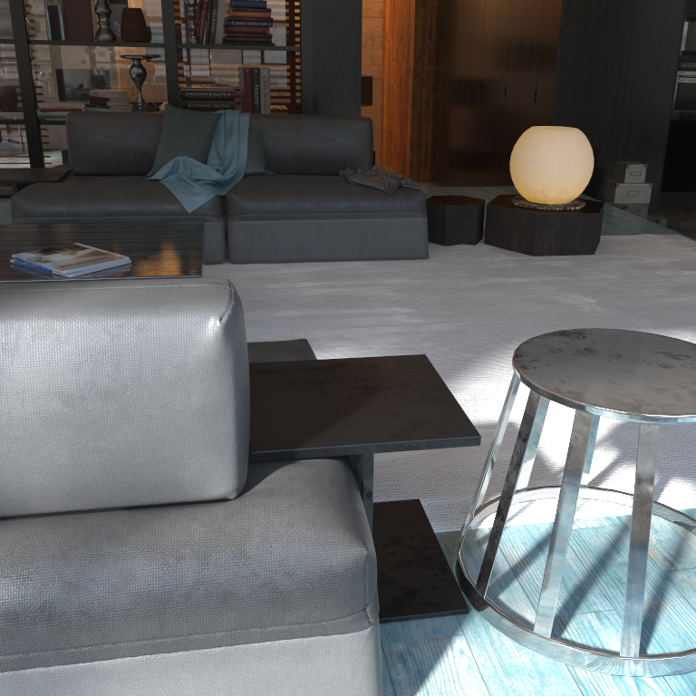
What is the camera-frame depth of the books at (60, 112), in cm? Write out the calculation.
Opposite edges: (37, 113), (83, 109)
Physical size across the line of sight ≈ 32.4 cm
Size in pixels = √((83 - 37)² + (113 - 109)²) = 46 px
Focal length ≈ 800 px
Depth = focal length · physical size / size in pixels = 800 · 32.4 / 46 = 563.5 cm
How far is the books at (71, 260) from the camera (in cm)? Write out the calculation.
Opposite edges: (11, 256), (131, 262)
Physical size across the line of sight ≈ 41.5 cm
Size in pixels = √((131 - 11)² + (262 - 256)²) = 120 px
Depth = focal length · physical size / size in pixels = 800 · 41.5 / 120 = 276.7 cm
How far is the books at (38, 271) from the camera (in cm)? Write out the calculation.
Opposite edges: (12, 267), (132, 268)
Physical size across the line of sight ≈ 41.6 cm
Size in pixels = √((132 - 12)² + (268 - 267)²) = 120 px
Depth = focal length · physical size / size in pixels = 800 · 41.6 / 120 = 277.3 cm
